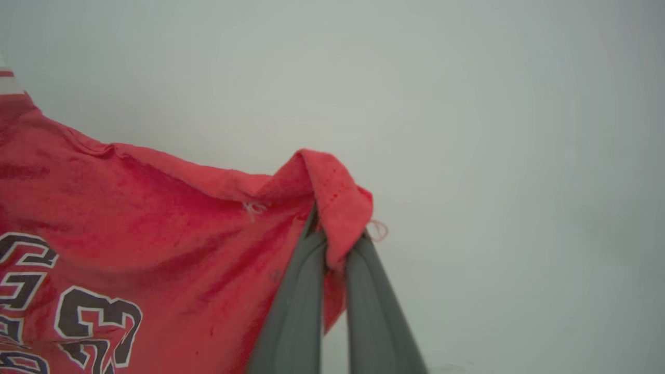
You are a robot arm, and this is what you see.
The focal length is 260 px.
Give me the range from the camera to the surface at 501,119. Measure in centimeters. No need to be exact. Don't use digits.
thirty-three centimetres
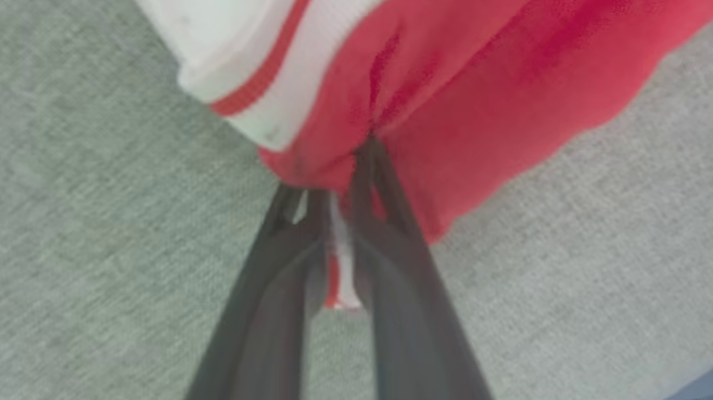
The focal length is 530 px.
Give me the range from the camera to the surface at 168,243. Measure in centimeters. No need to be exact. Don't use digits.
eleven centimetres
